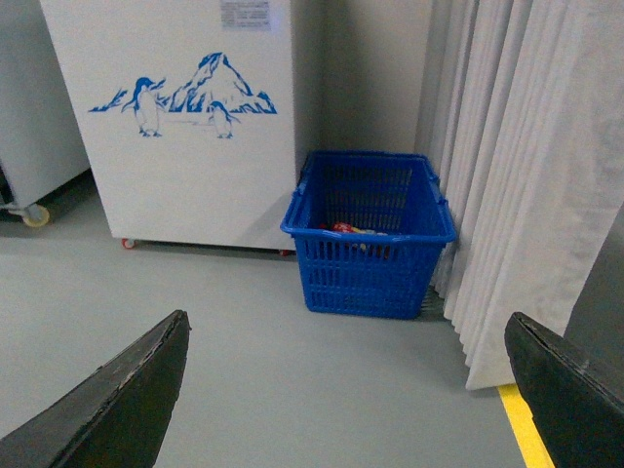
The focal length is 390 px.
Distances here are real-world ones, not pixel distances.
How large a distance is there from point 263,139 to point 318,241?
0.270m

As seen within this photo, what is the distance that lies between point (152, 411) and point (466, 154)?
74.5 cm

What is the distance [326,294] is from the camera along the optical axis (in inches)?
33.94

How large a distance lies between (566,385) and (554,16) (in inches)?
20.01

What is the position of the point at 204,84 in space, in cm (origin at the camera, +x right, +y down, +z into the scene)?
(-22.6, -32.3, 80.7)

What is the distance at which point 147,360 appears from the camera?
0.263 ft

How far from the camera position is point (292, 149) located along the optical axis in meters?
0.869

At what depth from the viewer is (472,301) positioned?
2.312 feet

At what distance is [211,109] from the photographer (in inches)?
32.87

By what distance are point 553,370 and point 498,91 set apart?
609mm

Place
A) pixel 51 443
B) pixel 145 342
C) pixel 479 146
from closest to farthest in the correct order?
pixel 51 443, pixel 145 342, pixel 479 146

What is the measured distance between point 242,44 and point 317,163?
0.351m

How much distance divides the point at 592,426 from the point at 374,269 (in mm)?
742

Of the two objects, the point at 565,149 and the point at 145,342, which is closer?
the point at 145,342

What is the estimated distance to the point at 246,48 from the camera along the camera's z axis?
30.14 inches

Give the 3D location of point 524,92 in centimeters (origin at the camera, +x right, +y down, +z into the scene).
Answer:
(28.5, -19.8, 51.9)

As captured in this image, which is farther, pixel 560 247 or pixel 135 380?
pixel 560 247

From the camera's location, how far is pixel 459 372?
0.758 m

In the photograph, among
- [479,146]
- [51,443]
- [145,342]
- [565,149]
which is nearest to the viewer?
[51,443]

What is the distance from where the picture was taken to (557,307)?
1.960ft

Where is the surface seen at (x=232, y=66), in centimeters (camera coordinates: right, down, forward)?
(-16.2, -34.9, 78.4)

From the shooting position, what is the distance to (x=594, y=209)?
50.4cm

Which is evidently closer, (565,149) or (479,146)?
(565,149)
